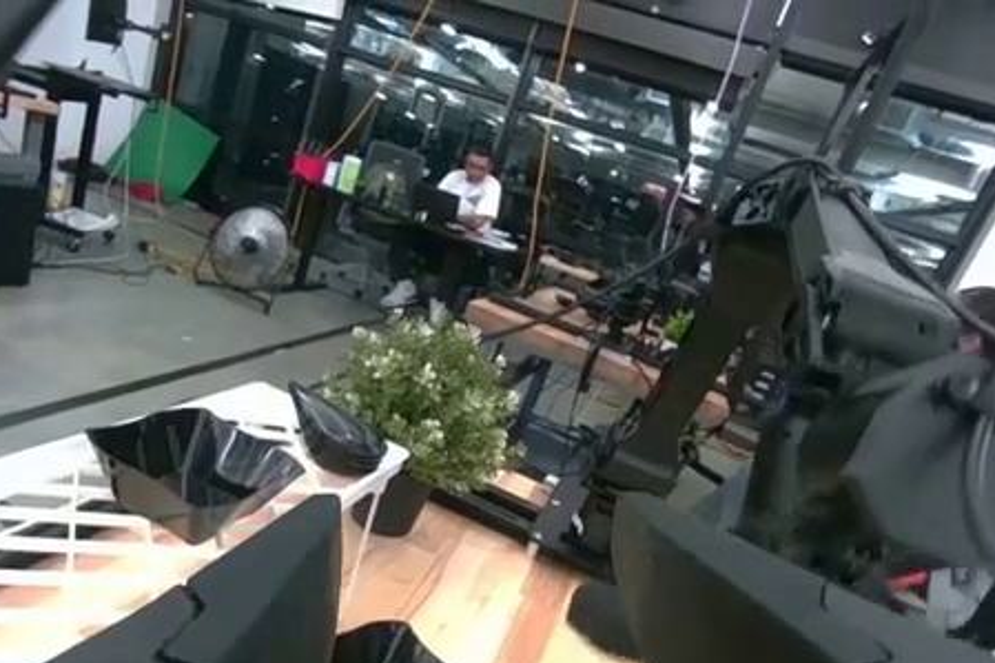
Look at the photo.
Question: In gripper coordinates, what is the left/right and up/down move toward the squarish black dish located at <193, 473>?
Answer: To line the gripper up with the squarish black dish located at <193, 473> in its own frame, it should move 5.3 in left and 4.5 in down.

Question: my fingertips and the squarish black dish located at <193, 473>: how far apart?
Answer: The squarish black dish located at <193, 473> is 12.4 in away.

